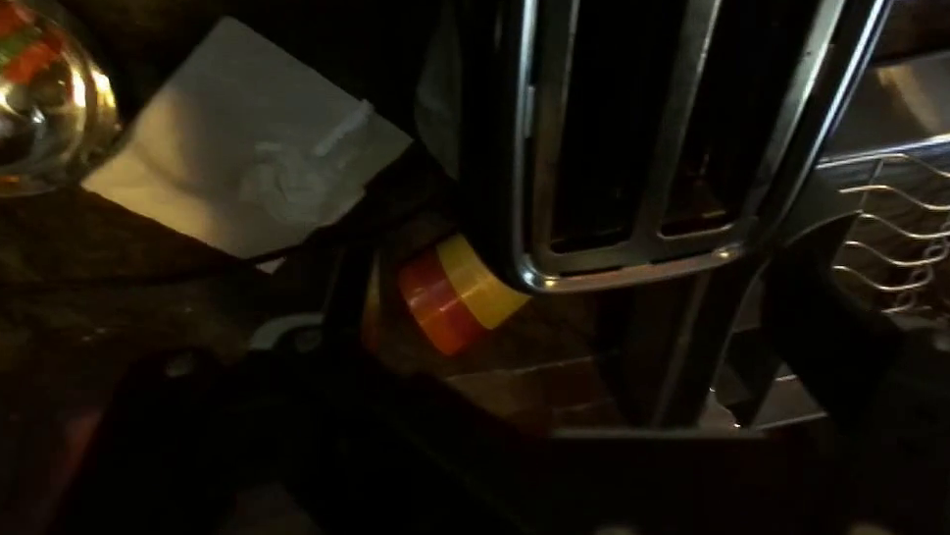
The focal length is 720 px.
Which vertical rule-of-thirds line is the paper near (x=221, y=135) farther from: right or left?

right

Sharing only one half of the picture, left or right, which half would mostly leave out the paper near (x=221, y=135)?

right

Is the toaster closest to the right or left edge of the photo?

right

